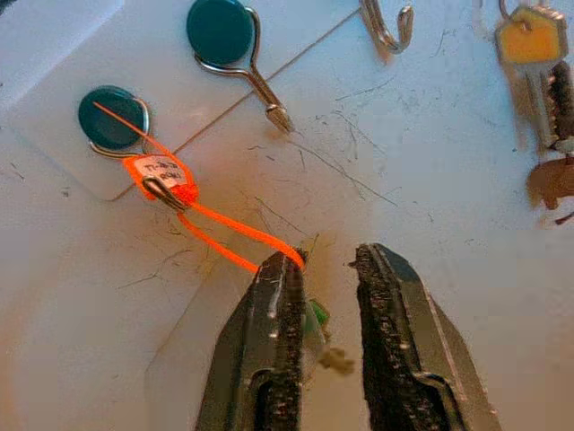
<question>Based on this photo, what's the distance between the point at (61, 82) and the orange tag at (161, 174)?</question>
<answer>~0.037 m</answer>
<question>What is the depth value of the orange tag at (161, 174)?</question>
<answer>~0.105 m</answer>
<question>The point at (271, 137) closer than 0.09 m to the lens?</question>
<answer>no</answer>
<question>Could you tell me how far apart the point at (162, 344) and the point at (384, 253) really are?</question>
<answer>~0.098 m</answer>
